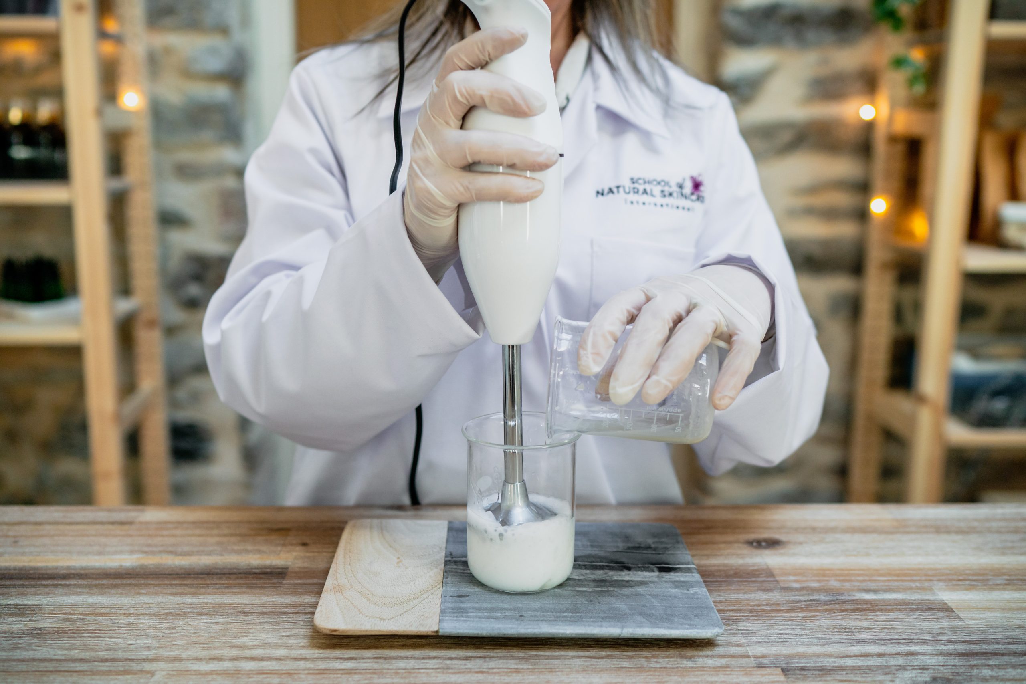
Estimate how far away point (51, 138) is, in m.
1.740
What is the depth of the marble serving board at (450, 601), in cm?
61.6
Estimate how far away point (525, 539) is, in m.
0.628
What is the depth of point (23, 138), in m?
1.738
